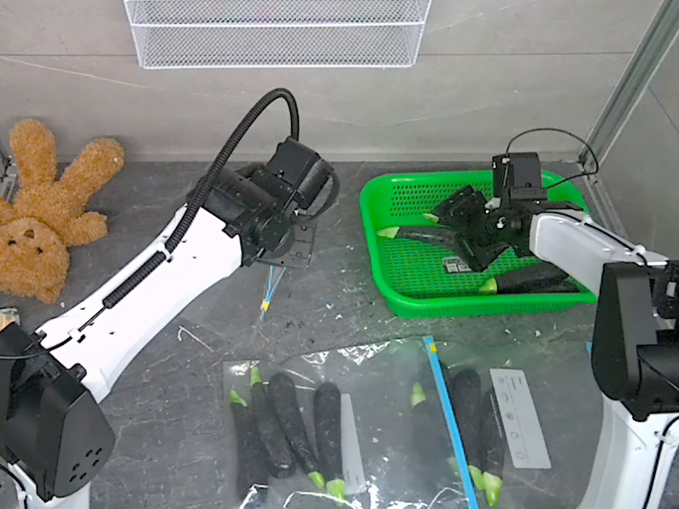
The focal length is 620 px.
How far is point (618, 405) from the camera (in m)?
0.586
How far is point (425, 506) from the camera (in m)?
0.792
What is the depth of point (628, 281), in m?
0.563
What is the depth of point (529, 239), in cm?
76.4
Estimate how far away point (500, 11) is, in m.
1.028
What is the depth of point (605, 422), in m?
0.616
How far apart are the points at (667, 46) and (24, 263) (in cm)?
111.4
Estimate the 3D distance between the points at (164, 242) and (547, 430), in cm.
66.9
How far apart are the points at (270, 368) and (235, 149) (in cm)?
46.8
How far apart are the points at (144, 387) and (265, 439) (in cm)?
20.4
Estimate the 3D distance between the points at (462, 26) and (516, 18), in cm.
8.9
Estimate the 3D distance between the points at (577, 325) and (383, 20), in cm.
57.5
